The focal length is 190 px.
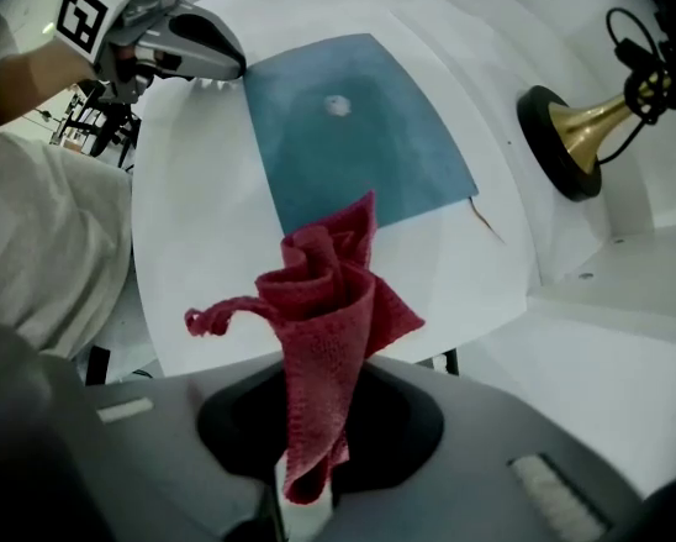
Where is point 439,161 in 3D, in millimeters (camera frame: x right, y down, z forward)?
(76, -80, 116)

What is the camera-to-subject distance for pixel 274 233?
128 mm

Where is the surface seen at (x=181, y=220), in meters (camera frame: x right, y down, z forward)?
(-0.136, -0.043, 0.129)

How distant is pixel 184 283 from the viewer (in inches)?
5.13

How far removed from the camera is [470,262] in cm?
12.4

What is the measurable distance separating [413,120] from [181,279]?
0.761ft

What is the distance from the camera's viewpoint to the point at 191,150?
0.126 metres

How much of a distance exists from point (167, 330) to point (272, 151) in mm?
184

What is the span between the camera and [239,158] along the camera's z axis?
12.7 cm

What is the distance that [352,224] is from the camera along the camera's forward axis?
0.123 meters

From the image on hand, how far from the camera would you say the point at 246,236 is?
12.9cm

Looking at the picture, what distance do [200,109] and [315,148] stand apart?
0.477 ft

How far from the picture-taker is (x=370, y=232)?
0.119m

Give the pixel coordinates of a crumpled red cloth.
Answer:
(328,306)

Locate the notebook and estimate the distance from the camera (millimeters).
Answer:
[353, 132], 118 millimeters

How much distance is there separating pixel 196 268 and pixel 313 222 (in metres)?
0.105
